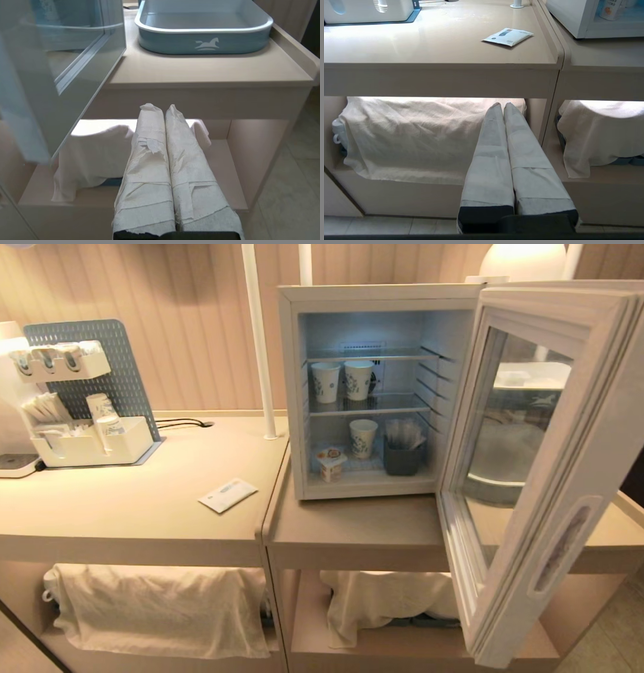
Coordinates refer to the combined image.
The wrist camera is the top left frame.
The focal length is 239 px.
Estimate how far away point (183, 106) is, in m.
0.525
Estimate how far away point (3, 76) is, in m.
0.228
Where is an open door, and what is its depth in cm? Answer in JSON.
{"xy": [2, 73], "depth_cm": 22.5}
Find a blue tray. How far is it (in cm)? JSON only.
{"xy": [204, 35], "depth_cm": 54.7}
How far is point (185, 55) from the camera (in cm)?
58.1
